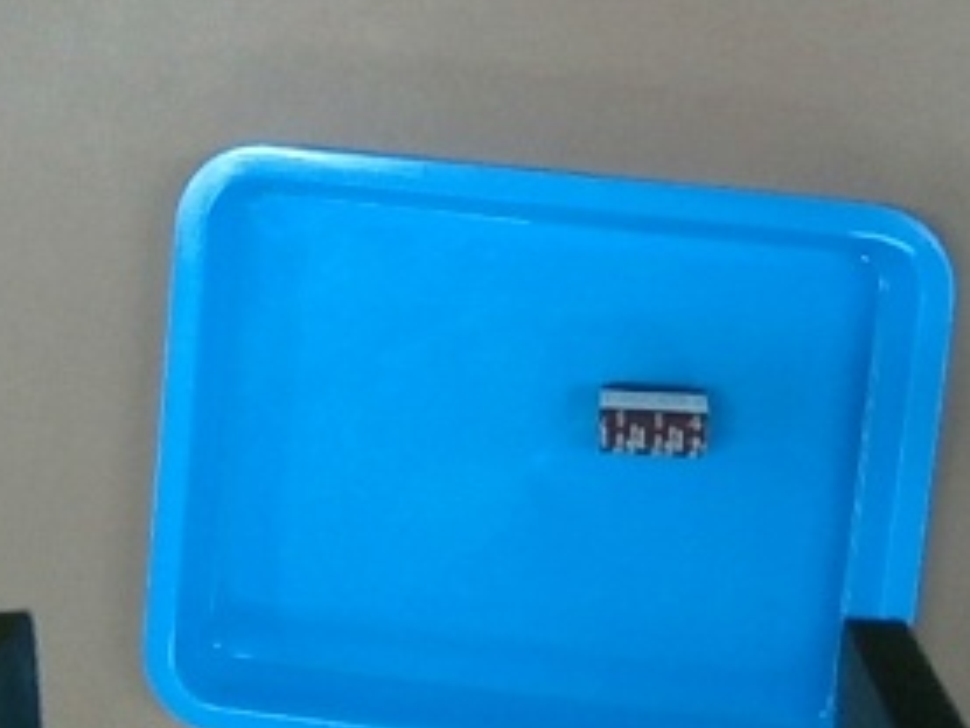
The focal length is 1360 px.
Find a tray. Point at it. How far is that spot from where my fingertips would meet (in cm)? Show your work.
Where the fingertips would meet: pixel (437, 695), depth ≈ 16.4 cm
Tray: pixel (208, 446), depth ≈ 60.7 cm
Ahead = object depth − fingertip depth = 60.7 − 16.4 = 44.3 cm
Right of the fingertips ≈ -13.0 cm
Down from the fingertips ≈ 5.6 cm
Distance = √(ahead² + right² + down²) = √(44.3² + (-13.0)² + 5.6²) = 46.5 cm
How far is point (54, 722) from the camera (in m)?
0.631
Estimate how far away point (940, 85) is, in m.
0.598
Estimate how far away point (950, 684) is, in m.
0.615
